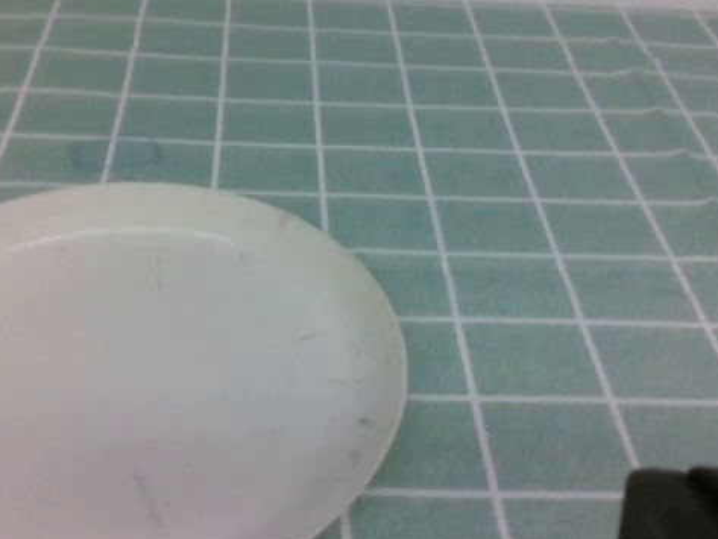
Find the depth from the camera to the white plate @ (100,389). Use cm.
30.6
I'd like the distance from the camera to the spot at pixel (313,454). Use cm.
29.5
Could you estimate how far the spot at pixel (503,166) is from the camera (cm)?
43.3
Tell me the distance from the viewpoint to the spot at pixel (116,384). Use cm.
30.8
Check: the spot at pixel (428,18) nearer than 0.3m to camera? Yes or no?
no
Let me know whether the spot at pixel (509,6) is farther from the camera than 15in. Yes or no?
yes
